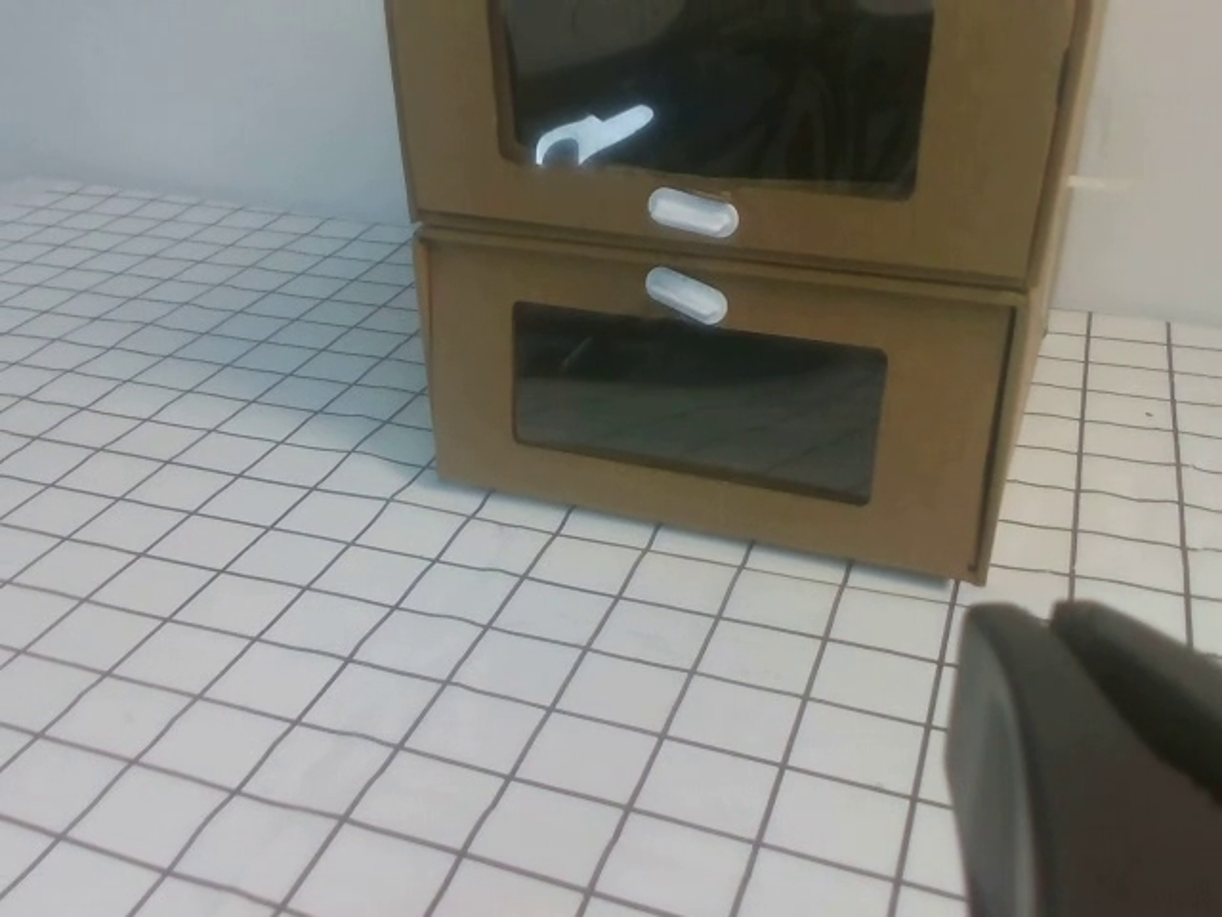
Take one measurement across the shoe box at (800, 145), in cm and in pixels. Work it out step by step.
Physical size ~ 27.9 cm
Edges: (403, 145), (1056, 145)
Apparent size = 1056 - 403 = 653 px
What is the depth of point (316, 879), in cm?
40.0
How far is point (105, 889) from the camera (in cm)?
39.9
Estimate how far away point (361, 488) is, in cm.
62.6
